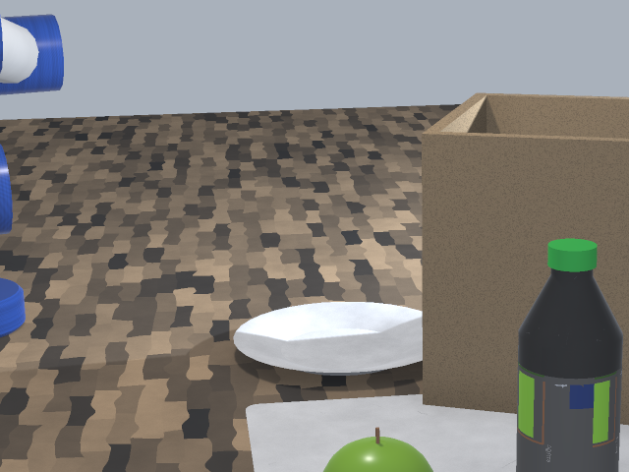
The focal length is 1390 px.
| the bottle near (x=569, y=370) to the plate near (x=334, y=337) dist | 0.441m |
| camera depth of point (x=387, y=210) | 1.748m |
| est. distance point (x=404, y=325) to point (x=544, y=163) | 0.291m |
